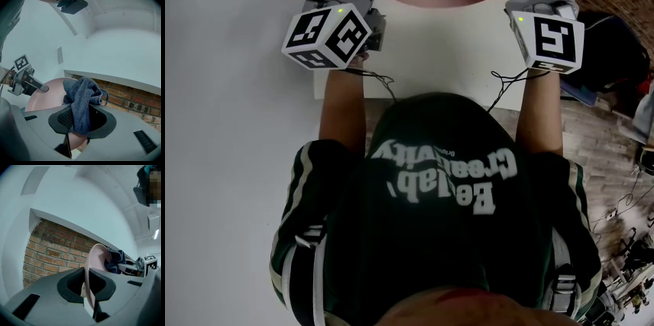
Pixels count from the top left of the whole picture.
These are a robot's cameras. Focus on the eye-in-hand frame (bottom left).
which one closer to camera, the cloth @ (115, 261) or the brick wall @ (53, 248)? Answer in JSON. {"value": "cloth"}
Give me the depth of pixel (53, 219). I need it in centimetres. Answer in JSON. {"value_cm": 29.0}
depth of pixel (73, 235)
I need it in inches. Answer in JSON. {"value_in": 17.2}
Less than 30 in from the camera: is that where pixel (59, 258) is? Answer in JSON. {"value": true}
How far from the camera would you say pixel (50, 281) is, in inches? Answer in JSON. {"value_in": 2.0}
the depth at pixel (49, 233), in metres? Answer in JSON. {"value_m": 0.351}
